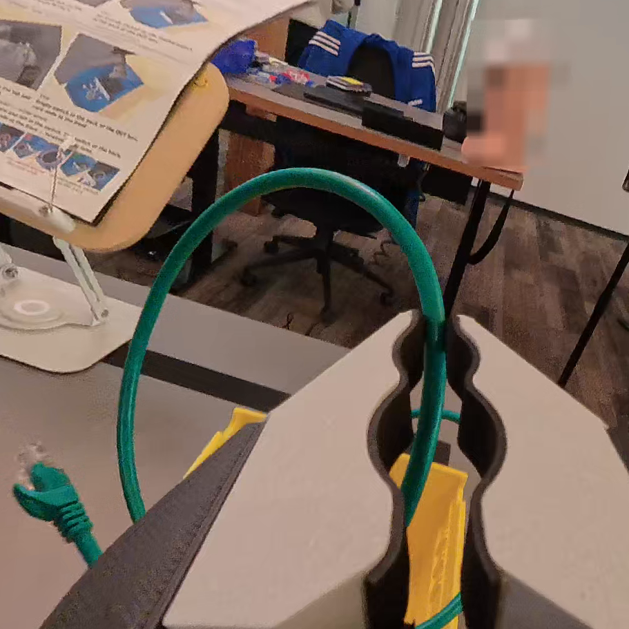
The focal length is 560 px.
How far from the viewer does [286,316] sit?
2.31m

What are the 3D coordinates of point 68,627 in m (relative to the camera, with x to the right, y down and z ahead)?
(-0.027, 0.036, 0.068)

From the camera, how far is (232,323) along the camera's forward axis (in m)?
0.82

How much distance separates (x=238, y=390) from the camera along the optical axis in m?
0.69

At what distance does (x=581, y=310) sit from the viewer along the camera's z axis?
2964mm

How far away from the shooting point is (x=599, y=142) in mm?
4139

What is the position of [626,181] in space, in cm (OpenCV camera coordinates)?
(83.6, -35.3, 138.3)

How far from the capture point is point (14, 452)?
569 millimetres

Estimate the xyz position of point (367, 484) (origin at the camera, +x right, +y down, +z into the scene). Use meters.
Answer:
(0.008, 0.026, 0.081)

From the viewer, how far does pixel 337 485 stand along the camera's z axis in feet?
0.27

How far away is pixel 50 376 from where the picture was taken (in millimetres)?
671

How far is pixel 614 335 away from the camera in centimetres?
273.4
